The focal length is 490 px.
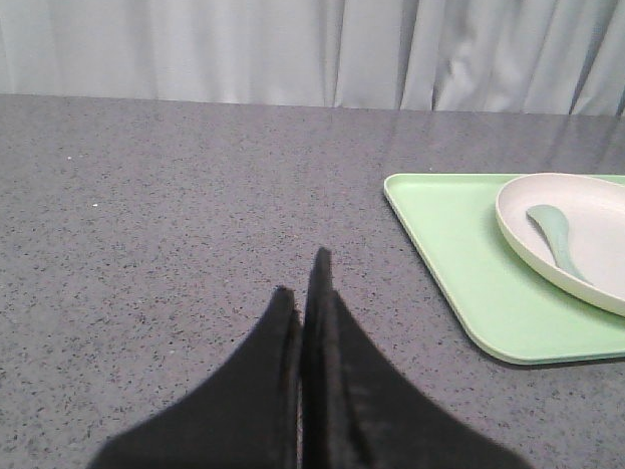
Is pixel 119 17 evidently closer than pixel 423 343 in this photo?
No

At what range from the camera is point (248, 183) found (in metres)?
0.529

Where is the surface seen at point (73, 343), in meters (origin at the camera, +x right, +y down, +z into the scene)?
(-0.158, 0.072, 0.331)

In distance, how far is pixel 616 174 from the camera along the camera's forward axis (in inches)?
26.00

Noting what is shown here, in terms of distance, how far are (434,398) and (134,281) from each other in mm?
235

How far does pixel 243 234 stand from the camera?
45.0cm

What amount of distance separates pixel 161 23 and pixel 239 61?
0.112 m

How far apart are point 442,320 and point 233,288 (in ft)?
0.544

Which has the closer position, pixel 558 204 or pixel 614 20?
pixel 558 204

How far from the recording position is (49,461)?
0.267m

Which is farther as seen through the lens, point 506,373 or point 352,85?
point 352,85

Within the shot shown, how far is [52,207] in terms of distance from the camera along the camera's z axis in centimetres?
45.3

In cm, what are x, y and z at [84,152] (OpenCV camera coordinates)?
(-25.2, -9.1, 54.4)

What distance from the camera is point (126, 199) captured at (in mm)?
477

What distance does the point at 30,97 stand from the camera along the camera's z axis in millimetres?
647

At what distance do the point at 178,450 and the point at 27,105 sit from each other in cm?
69.1

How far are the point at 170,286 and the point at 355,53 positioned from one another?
0.481m

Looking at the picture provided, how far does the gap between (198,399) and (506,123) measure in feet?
2.637

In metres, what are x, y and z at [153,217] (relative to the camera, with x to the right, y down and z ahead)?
(-0.147, -0.016, 0.457)

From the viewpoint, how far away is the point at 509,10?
28.38 inches

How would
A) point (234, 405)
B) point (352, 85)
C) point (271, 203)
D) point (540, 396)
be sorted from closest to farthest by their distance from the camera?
point (234, 405) → point (540, 396) → point (271, 203) → point (352, 85)

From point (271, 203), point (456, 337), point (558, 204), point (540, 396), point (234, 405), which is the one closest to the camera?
point (234, 405)

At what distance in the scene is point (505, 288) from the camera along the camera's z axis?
42.6cm
